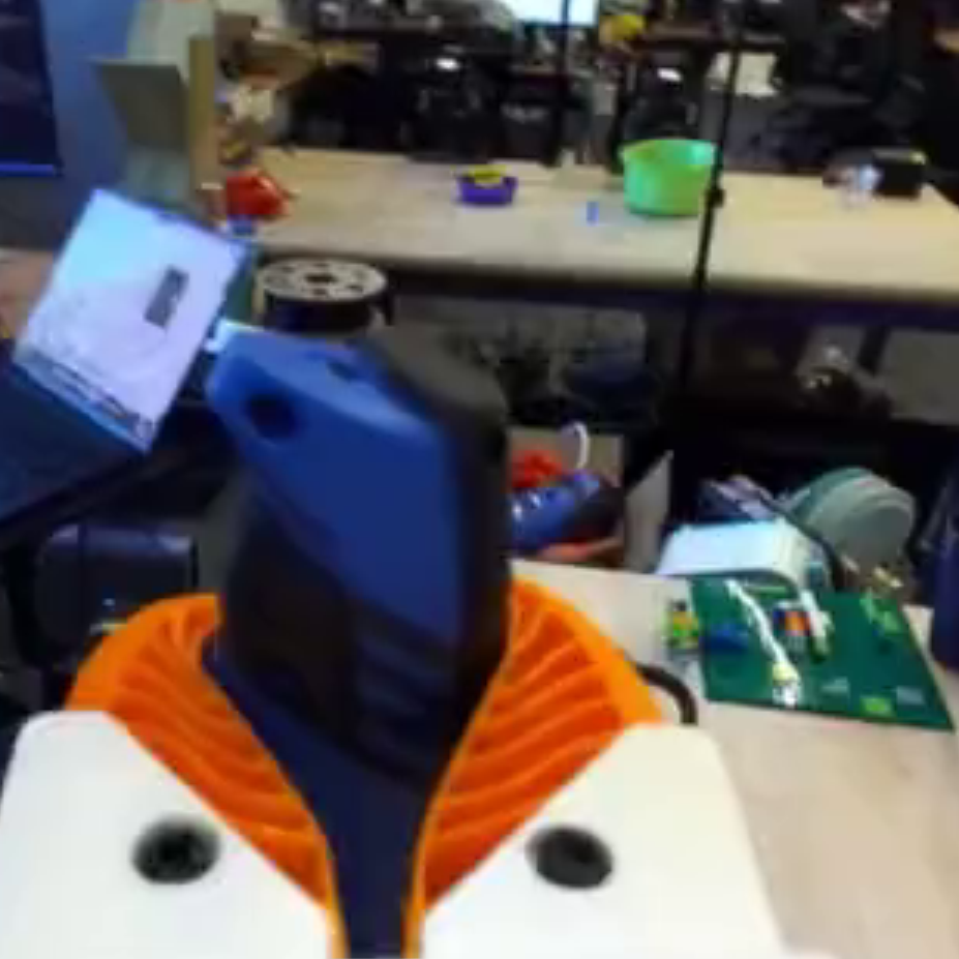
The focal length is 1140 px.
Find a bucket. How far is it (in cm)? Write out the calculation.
Pixel: (668, 162)
Opposite edges: (625, 178), (709, 178)
Span in pixels = 709 - 625 = 84 px
Physical span ≈ 16.9 cm
Distance = focal length × physical span / span in pixels = 1140 × 16.9 / 84 = 229.4 cm
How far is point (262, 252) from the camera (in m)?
2.173
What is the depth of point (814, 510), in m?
1.119
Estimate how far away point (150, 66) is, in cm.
223.4
